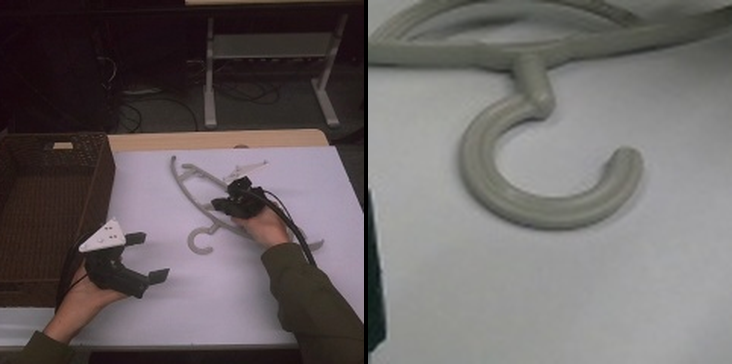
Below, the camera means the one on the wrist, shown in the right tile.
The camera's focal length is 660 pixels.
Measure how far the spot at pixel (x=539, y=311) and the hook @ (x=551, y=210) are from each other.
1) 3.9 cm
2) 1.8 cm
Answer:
1
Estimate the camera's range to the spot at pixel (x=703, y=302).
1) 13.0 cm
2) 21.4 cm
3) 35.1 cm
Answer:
2
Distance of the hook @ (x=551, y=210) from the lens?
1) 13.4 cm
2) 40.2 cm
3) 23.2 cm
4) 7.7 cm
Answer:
3
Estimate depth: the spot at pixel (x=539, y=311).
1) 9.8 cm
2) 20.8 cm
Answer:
2
